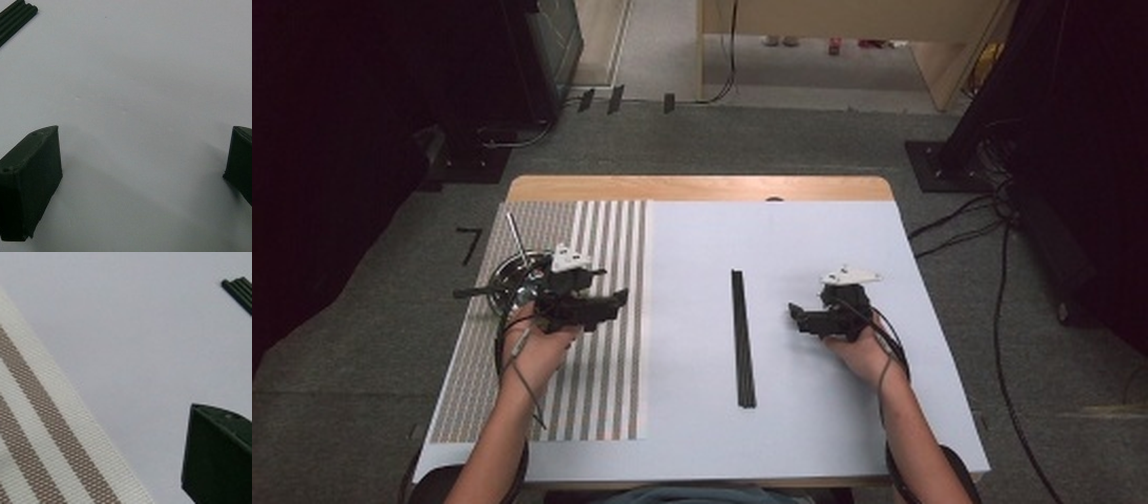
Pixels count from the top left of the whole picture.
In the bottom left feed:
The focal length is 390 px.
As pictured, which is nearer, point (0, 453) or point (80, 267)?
point (0, 453)

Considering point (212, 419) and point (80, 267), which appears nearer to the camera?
point (212, 419)

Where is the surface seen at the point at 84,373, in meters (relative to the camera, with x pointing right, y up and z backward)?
(-0.024, 0.003, -0.220)

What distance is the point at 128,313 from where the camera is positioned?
25.7cm

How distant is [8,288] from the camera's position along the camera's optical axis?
24.0cm

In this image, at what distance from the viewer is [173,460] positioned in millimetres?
206

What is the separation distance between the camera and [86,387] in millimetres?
215

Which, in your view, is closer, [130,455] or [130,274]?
[130,455]

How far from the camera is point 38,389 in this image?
0.671ft

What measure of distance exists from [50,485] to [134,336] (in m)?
0.11

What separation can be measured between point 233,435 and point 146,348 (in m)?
0.16

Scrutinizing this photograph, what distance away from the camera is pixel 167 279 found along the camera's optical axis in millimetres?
285

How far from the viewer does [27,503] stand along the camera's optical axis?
0.17 meters

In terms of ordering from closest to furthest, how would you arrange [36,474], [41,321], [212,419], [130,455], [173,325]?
[212,419] < [36,474] < [130,455] < [41,321] < [173,325]

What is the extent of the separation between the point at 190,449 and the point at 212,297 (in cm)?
19.8

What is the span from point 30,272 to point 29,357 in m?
0.07

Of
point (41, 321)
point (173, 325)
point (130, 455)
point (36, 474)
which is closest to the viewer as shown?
point (36, 474)

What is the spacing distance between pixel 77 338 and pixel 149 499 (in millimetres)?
102

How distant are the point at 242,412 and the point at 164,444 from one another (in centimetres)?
5.4

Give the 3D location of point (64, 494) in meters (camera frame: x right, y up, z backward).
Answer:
(-0.028, -0.055, -0.176)

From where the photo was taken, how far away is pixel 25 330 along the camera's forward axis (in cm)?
22.5

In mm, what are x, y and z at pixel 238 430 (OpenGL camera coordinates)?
(24, -12, -93)

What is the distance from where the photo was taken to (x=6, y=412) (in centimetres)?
19.1
